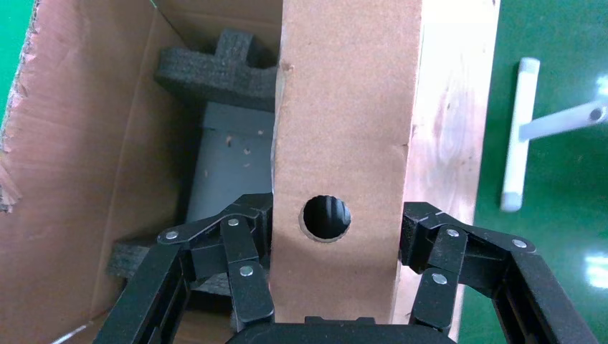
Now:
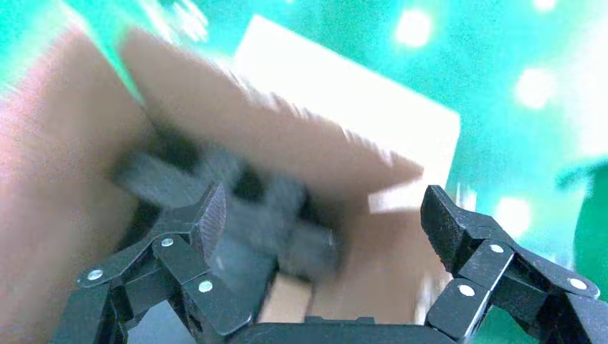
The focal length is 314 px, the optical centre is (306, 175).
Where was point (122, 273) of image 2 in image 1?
on the gripper
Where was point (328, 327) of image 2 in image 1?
on the gripper
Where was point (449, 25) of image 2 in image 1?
out of view
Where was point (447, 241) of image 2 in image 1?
on the gripper
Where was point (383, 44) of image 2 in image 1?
out of view
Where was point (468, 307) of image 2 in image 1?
on the gripper
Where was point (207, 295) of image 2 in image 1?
on the gripper
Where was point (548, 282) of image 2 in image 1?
on the gripper
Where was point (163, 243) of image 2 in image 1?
on the gripper
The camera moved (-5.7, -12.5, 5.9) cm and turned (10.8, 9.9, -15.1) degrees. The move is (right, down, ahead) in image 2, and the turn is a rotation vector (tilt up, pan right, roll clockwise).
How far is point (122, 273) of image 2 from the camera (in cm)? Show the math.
Same point in image 1: it moves with the camera, so can't triangulate
Estimated depth ≈ 8.9 cm
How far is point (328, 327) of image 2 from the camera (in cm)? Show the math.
Same point in image 1: it moves with the camera, so can't triangulate
Estimated depth ≈ 7.0 cm
